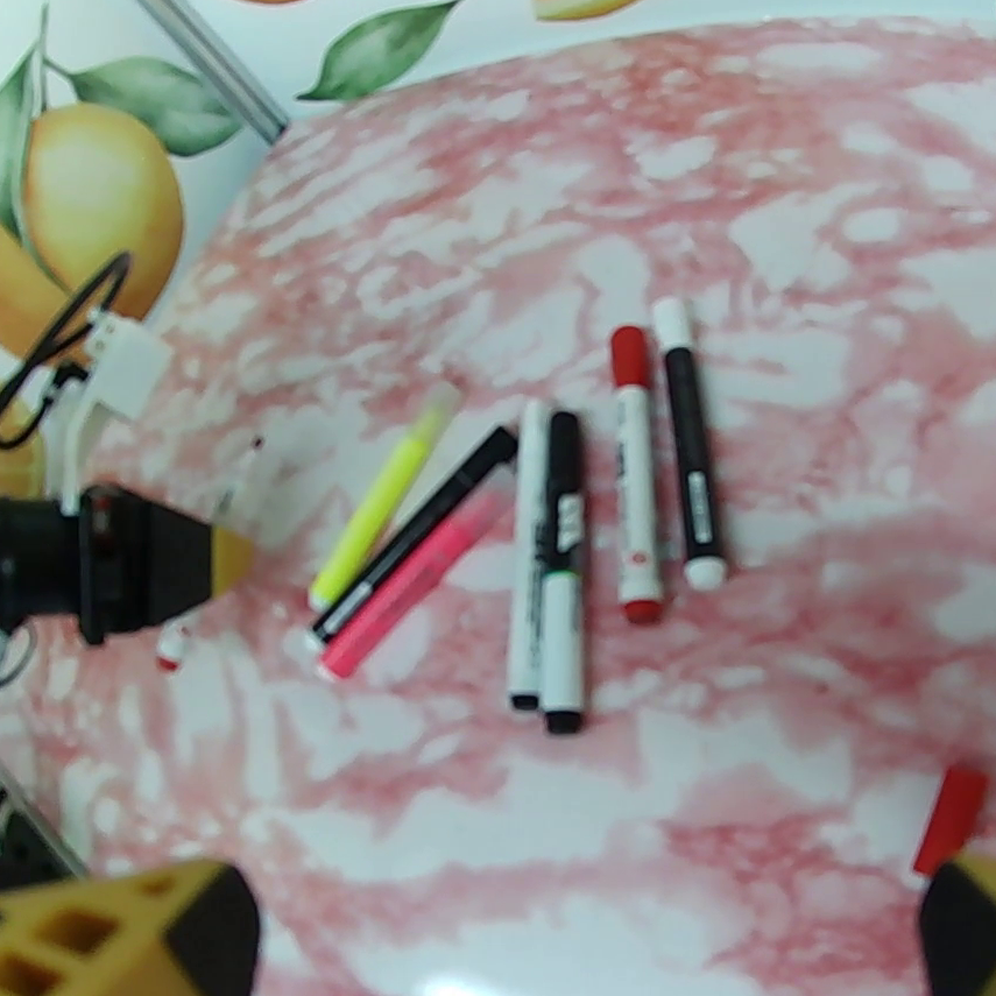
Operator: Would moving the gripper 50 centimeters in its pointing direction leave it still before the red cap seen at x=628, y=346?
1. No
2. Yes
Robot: 1. No
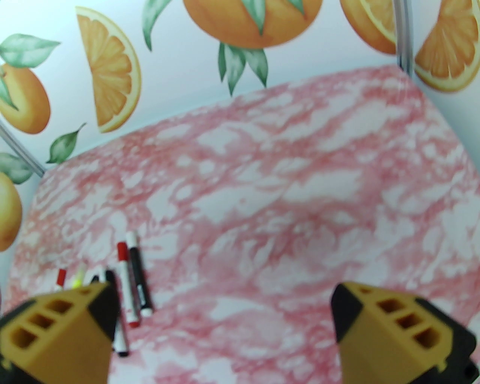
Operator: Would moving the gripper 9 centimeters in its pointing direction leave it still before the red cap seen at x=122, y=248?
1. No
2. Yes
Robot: 2. Yes
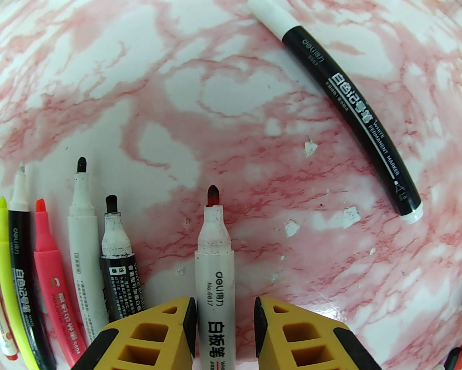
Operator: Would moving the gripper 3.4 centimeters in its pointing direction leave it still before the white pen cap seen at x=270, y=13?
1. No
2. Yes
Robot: 2. Yes
